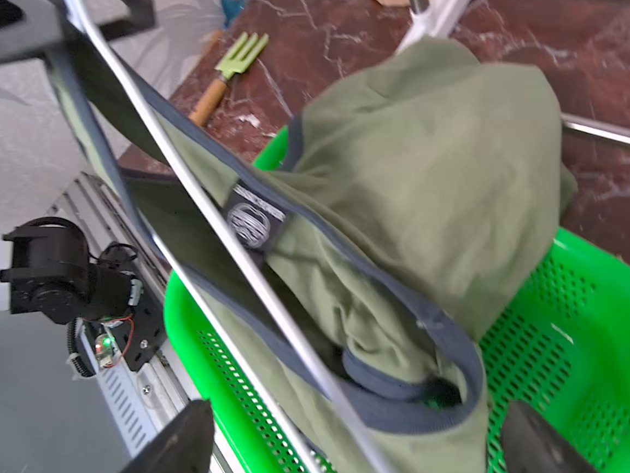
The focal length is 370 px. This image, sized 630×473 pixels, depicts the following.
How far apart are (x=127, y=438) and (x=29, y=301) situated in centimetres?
18.2

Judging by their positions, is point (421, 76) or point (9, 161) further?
point (9, 161)

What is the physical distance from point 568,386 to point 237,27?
70.6 cm

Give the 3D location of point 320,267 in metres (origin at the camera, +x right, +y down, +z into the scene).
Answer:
(0.005, 0.018, 0.237)

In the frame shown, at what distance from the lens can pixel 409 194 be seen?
0.852 feet

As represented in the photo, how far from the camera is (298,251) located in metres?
0.234

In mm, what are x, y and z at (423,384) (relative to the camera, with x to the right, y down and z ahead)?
(63, 78, 210)

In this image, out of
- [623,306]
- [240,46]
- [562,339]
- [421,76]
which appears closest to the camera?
[623,306]

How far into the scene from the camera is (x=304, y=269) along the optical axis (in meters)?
0.237

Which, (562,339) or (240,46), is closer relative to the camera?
(562,339)

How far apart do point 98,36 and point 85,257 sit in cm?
38.0

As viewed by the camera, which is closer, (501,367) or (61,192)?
(501,367)

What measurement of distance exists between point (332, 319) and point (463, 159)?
0.473 ft

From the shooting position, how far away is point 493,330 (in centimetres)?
32.0

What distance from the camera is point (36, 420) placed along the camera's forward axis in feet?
1.833

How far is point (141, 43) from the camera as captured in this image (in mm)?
690

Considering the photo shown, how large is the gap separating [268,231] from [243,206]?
20 millimetres

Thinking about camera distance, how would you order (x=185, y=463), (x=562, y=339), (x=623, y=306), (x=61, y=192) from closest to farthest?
(x=185, y=463) < (x=623, y=306) < (x=562, y=339) < (x=61, y=192)

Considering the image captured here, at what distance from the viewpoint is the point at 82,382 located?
1.782ft

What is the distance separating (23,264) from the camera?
0.425 m

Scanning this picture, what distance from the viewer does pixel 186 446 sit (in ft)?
0.284

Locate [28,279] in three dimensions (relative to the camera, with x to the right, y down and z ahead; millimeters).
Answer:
(-292, 39, 420)

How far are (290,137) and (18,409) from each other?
54.8 cm
